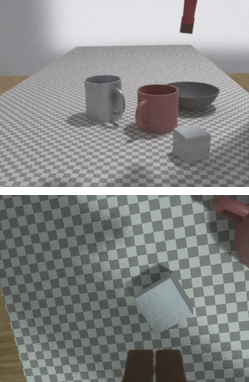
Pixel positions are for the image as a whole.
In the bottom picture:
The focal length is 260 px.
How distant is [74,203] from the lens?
1.052 ft

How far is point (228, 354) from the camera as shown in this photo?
30.7 cm

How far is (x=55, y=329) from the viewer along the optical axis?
1.177ft

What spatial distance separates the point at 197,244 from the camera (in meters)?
0.293

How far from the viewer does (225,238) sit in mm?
285

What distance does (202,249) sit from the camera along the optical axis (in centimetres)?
29.3

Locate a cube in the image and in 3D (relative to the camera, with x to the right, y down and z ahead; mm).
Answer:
(164, 304), at (41, 16, 269)

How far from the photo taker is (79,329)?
0.350 meters

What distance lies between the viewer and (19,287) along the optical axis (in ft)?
1.181
